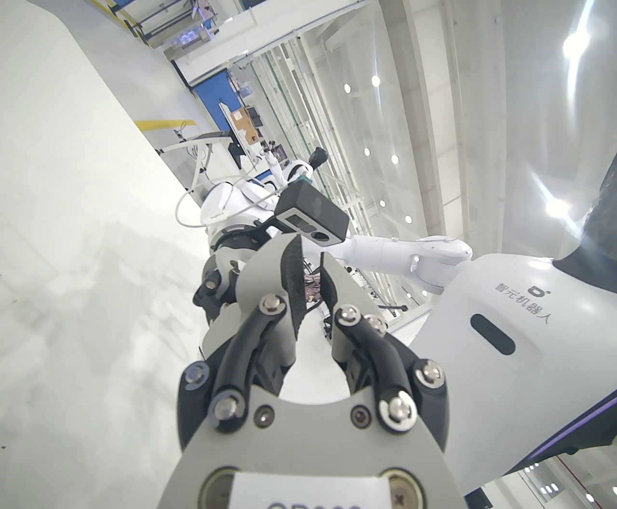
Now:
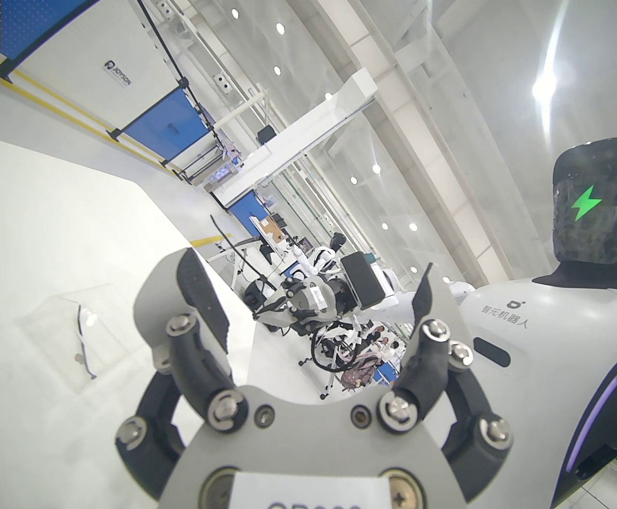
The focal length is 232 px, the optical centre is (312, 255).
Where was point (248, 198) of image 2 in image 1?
[219, 78]
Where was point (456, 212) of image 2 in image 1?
[442, 154]
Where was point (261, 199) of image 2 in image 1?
[235, 84]
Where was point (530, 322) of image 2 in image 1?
[553, 318]
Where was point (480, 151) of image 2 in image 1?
[489, 93]
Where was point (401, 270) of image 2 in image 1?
[371, 201]
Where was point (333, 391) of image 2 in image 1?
hidden
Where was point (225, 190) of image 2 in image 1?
[191, 61]
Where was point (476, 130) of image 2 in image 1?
[495, 67]
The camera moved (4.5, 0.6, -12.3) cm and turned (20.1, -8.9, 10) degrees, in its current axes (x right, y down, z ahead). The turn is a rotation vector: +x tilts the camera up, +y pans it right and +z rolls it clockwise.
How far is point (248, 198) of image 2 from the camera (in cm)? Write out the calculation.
In image 1: (219, 78)
Lens distortion: too large to triangulate
Estimated depth ≈ 557.7 cm
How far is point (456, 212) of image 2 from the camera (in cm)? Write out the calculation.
In image 1: (442, 154)
Lens distortion: small
With the camera's turn undone = (442, 154) rotated by (-20.1, 8.9, -10) degrees = (464, 213)
Parallax in x = 464 − 456 = 8 px, too small to triangulate
Estimated depth ≈ 385.7 cm
